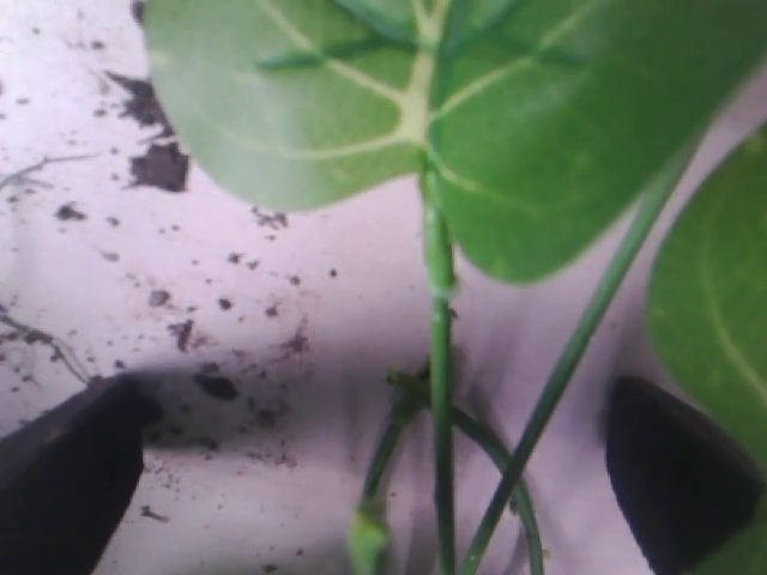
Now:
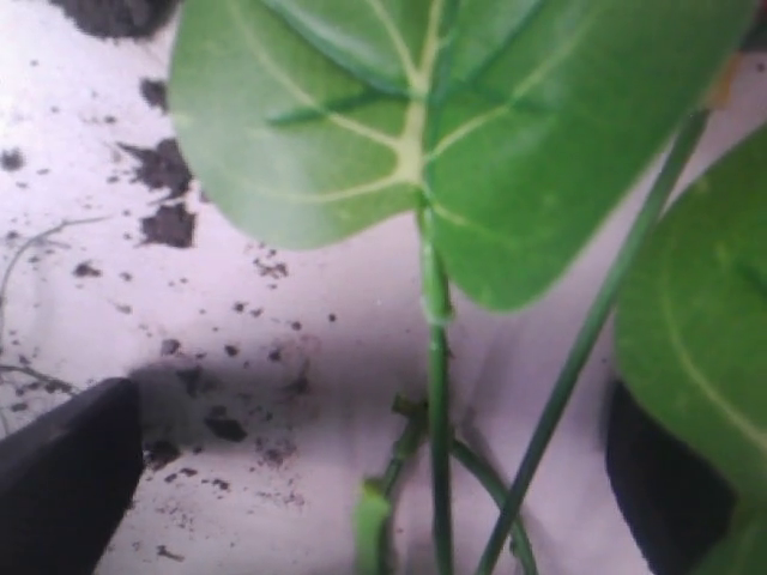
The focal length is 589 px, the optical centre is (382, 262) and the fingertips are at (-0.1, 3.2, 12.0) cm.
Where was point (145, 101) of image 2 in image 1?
[137, 25]
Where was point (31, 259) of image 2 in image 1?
[10, 199]
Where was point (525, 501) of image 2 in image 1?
[527, 466]
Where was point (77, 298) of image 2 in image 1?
[59, 243]
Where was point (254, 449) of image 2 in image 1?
[246, 409]
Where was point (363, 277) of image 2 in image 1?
[367, 231]
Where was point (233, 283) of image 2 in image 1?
[228, 232]
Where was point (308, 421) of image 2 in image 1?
[303, 380]
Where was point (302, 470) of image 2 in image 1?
[295, 431]
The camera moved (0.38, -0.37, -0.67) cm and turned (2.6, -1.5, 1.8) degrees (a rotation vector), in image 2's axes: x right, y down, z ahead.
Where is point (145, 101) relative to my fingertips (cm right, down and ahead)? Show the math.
Same point in image 1: (137, 25)
Lens distortion: small
Corrected for the turn = (137, 25) rotated by (-2.6, 1.5, -1.8) degrees = (152, 65)
Parallax in y = 65 - 101 = -36 px
Pixels from centre = 65 - 262 = -197 px
Depth = (focal length * move down - pixels from centre * move ahead) / parallax = (589 * (-0.37) - (-197) * (-0.67)) / (-36) = (-217.93 - 131.99) / (-36) = -349.92 / (-36) = 9.7 cm
Right of the camera = (x - centre x) * depth / focal length = (145 - 382) * 9.7 / 589 = -3.9 cm
Down from the camera = (y - centre y) * depth / focal length = (101 - 262) * 9.7 / 589 = -2.7 cm
Offset = (right, down, depth) - fingertips = (-3.9, -2.7, 9.7) - (-0.1, 3.2, 12.0) = (-3.8, -5.9, -2.3) cm
Between the fingers? no
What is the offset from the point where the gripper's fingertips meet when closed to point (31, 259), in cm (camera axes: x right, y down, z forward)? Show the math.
Same point in image 1: (10, 199)
Lens distortion: small
Corrected for the turn = (10, 199) rotated by (-2.6, 1.5, -1.8) degrees = (31, 238)
Parallax in y = 238 - 259 = -21 px
Pixels from centre = 238 - 262 = -24 px
Depth = (focal length * move down - pixels from centre * move ahead) / parallax = (589 * (-0.37) - (-24) * (-0.67)) / (-21) = (-217.93 - 16.08) / (-21) = -234.01 / (-21) = 11.1 cm
Right of the camera = (x - centre x) * depth / focal length = (31 - 382) * 11.1 / 589 = -6.6 cm
Down from the camera = (y - centre y) * depth / focal length = (259 - 262) * 11.1 / 589 = -0.1 cm
Offset = (right, down, depth) - fingertips = (-6.6, -0.1, 11.1) - (-0.1, 3.2, 12.0) = (-6.5, -3.3, -0.9) cm
Between the fingers? no
